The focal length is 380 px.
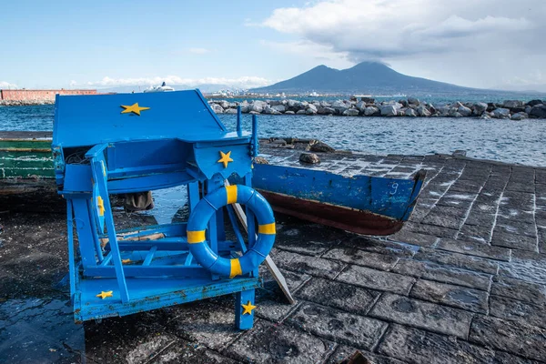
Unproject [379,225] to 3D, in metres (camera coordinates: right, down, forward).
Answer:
(1.75, 0.71, 6.35)

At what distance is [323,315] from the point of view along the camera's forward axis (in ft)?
13.3

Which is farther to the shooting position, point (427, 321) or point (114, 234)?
point (427, 321)

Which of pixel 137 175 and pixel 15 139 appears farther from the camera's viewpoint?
pixel 15 139

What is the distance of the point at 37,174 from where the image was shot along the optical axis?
811 cm

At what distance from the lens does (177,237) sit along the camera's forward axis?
5254 mm

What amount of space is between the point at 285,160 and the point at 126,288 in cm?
1158

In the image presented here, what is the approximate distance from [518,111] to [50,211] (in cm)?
5562

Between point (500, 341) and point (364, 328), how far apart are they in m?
1.25

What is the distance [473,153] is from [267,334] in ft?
76.7

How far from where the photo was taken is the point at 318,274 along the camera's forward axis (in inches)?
199

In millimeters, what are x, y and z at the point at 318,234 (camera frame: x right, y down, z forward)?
(779, 905, 6648)

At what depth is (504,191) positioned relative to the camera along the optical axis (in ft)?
32.4

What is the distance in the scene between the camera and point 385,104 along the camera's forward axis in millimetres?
54031

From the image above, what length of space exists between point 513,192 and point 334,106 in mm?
48281

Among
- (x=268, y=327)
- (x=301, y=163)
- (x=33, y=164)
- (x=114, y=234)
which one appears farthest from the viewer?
(x=301, y=163)

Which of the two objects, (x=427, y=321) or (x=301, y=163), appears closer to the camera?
(x=427, y=321)

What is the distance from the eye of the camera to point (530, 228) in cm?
697

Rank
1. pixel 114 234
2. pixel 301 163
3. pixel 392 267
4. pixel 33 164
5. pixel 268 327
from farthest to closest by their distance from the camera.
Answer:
pixel 301 163 > pixel 33 164 > pixel 392 267 > pixel 268 327 > pixel 114 234

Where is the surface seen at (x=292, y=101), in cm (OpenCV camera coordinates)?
(316, -1300, 6206)

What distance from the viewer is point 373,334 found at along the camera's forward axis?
3711 mm

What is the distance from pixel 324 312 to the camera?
4.11 metres

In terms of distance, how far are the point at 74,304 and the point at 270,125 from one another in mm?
40547
